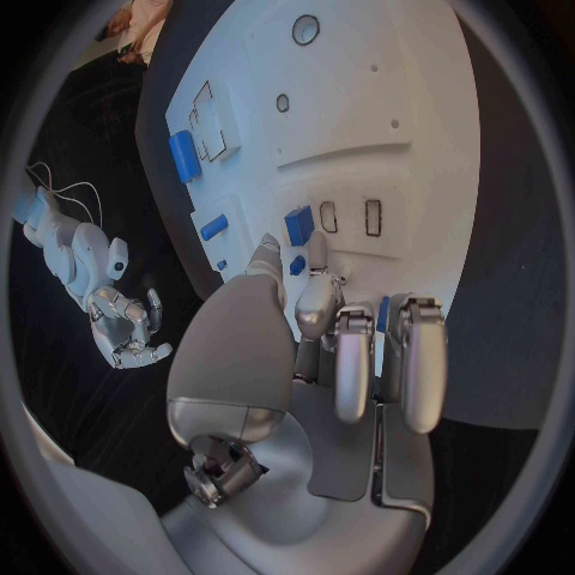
Input: Find which of the spot at (219, 247) and the blue block located at (297, 222) lies farther from the camera.
Output: The spot at (219, 247)
Input: Can you tell how far the spot at (211, 185) is from the camera?
Output: 8.4 inches
Input: Determine the additional camera distance of the spot at (192, 207) over the spot at (313, 173).
Output: 6.5 inches
Input: What's the range from the camera to the spot at (253, 223)?
Output: 8.0 inches
